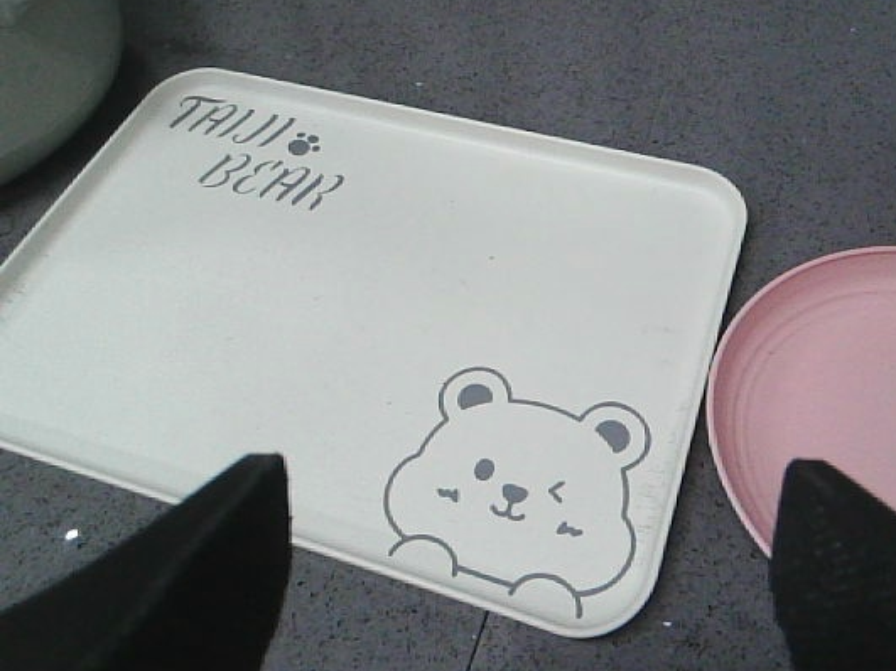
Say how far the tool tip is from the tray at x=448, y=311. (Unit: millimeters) Around 323 millimeters to the tray at x=448, y=311.
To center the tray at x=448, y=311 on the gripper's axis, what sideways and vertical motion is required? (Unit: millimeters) Go 45 millimeters to the left and 88 millimeters down.
